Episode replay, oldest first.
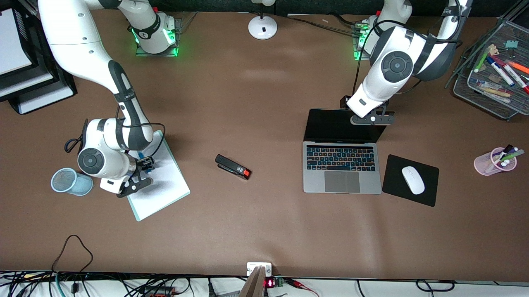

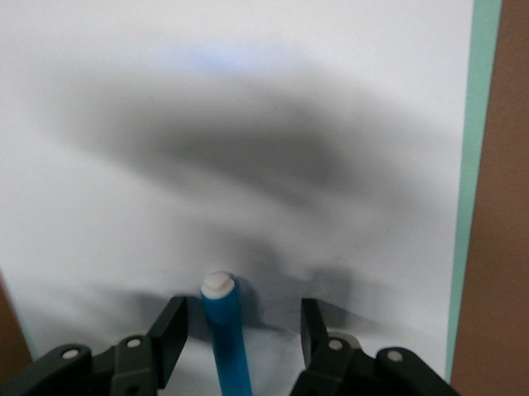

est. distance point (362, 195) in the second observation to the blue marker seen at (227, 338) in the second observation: 9.0 centimeters
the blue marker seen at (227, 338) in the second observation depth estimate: 14.8 centimeters
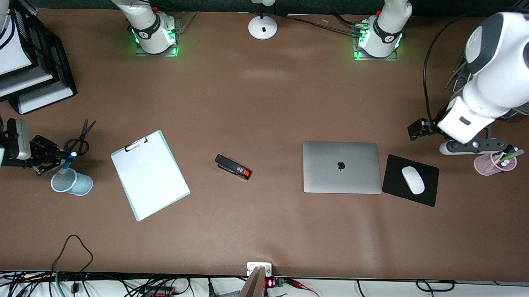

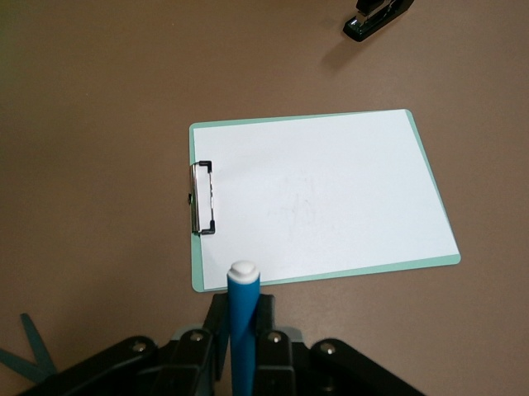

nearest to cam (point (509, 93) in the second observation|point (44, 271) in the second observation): Point (509, 93) in the second observation
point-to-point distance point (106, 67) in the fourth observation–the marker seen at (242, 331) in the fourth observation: 46.4 centimeters
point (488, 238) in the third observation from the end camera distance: 14.4 centimeters
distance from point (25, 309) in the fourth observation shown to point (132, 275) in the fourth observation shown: 11.1 centimeters
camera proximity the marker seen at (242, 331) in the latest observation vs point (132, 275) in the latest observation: The marker seen at (242, 331) in the latest observation
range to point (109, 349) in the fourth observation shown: 10.8 centimeters
